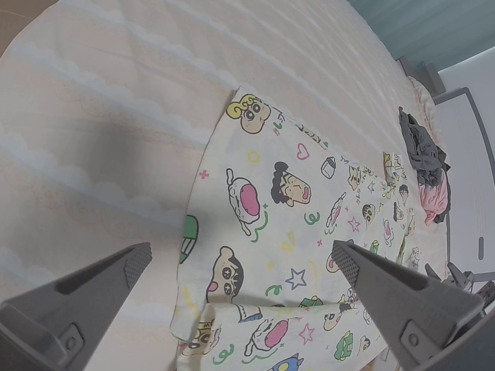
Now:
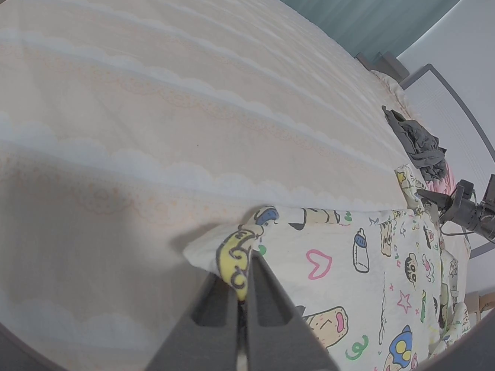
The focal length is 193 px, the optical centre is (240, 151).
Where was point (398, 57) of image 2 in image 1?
[439, 72]
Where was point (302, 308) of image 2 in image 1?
[286, 165]
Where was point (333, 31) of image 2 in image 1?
[382, 28]
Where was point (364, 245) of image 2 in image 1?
[333, 166]
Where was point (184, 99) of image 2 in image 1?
[250, 55]
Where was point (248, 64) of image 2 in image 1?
[289, 43]
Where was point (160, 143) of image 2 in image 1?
[237, 72]
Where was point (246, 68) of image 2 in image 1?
[287, 46]
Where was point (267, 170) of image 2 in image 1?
[285, 102]
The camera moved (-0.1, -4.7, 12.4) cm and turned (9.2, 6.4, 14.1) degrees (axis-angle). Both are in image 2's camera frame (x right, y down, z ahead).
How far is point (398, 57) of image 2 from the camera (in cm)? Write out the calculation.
Match in image 1: (439, 72)
Lens distortion: too large to triangulate
Depth by eye ≈ 146.3 cm
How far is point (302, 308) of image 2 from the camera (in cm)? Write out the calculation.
Match in image 1: (286, 165)
Lens distortion: too large to triangulate
Depth by eye ≈ 8.8 cm
